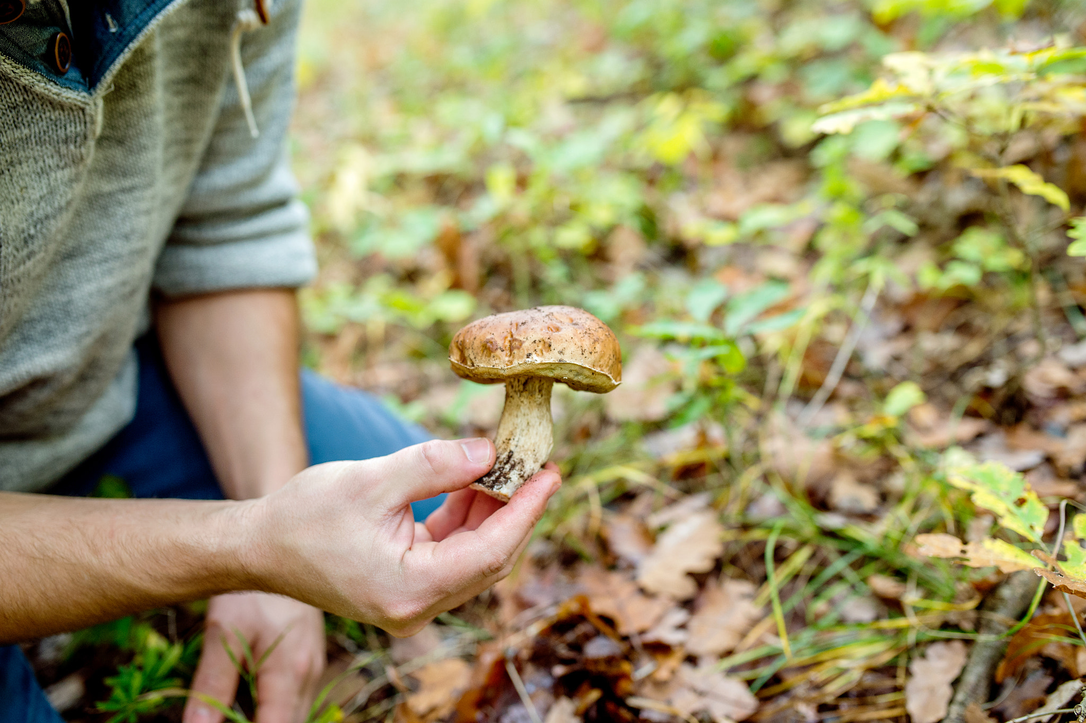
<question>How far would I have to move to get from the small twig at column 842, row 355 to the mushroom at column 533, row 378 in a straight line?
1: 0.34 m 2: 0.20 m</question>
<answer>1: 0.34 m</answer>
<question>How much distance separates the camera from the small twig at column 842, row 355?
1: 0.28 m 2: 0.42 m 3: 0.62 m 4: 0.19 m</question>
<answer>3: 0.62 m</answer>
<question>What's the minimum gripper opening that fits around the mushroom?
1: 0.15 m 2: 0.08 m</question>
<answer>2: 0.08 m</answer>
